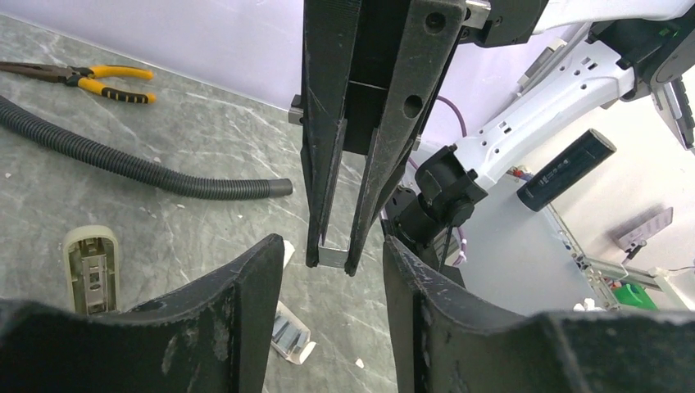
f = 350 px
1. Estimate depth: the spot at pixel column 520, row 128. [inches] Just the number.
16.3
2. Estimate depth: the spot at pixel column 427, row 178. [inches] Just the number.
18.6
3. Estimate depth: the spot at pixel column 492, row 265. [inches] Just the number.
24.0
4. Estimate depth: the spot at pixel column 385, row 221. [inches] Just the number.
21.6
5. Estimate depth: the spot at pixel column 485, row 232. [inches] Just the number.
26.5
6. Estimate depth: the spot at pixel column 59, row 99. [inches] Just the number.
16.5
